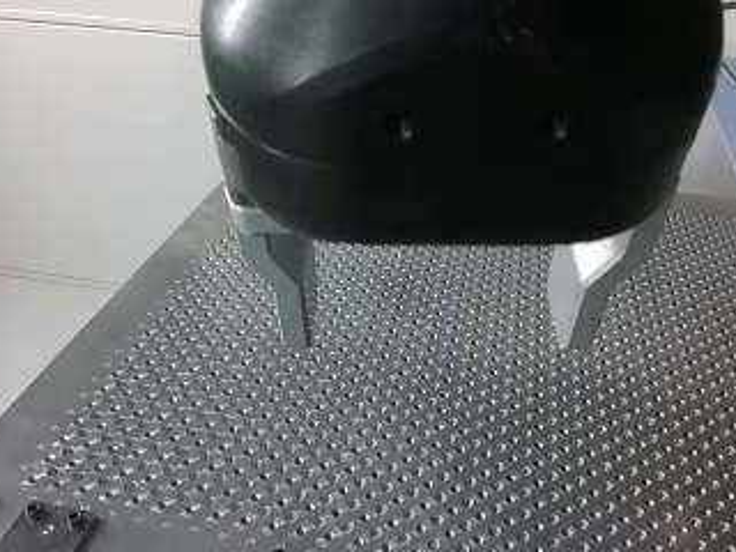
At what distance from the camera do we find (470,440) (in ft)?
1.811

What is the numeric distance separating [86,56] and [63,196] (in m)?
0.384

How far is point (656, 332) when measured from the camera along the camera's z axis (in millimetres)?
682

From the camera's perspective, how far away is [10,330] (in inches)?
71.25

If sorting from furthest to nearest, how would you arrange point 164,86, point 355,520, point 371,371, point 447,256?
1. point 164,86
2. point 447,256
3. point 371,371
4. point 355,520

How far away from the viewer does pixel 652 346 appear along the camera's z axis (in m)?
0.663

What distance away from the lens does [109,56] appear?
1.573m

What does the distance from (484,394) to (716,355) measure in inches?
9.35

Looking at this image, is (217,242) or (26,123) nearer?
(217,242)

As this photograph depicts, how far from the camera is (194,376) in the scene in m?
0.606

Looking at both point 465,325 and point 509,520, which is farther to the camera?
point 465,325

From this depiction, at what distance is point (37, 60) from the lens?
1.612 m

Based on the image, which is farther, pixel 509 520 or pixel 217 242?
pixel 217 242

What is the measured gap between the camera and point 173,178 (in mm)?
1704

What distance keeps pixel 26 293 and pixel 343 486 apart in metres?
1.705

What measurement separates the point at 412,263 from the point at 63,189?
130.7cm

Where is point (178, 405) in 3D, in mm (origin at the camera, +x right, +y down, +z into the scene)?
(-155, 107, 574)

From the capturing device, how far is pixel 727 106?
1.117m

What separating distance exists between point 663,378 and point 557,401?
4.29 inches

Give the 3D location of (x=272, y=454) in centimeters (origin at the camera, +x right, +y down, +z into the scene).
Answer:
(-7.3, 13.7, 53.4)

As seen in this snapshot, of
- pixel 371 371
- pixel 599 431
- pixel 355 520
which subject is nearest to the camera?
pixel 355 520

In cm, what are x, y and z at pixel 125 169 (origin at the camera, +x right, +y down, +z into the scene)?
(-58.6, -25.8, 171.7)

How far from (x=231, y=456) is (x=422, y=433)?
150 millimetres
